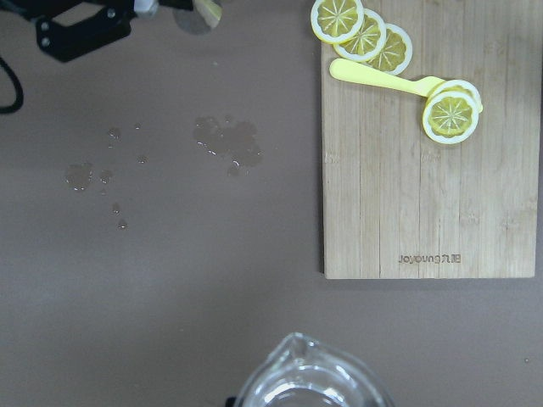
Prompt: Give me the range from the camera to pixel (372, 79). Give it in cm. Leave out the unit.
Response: 43.1

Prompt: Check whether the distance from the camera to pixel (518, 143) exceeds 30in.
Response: No

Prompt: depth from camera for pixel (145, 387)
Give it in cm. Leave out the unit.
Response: 51.2

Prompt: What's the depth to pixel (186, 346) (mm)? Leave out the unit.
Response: 502

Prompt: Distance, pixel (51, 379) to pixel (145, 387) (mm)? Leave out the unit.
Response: 129

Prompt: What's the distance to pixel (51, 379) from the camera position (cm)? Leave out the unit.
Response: 52.0

